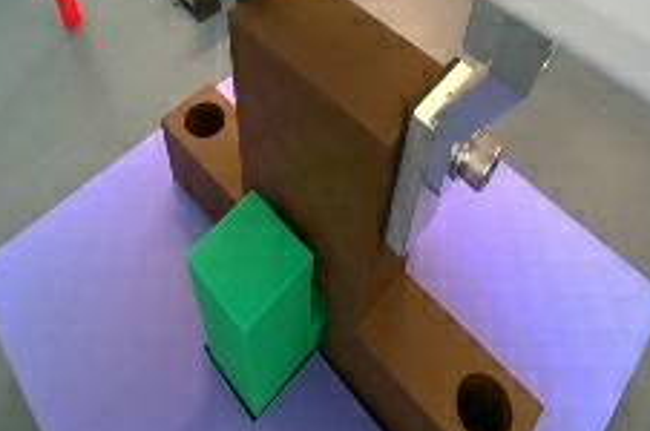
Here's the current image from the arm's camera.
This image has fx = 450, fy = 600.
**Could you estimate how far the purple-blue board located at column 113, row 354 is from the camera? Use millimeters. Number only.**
190

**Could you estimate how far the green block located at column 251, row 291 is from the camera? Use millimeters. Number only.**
144

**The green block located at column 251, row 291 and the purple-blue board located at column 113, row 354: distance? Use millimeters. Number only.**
82

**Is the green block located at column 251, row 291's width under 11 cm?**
Yes

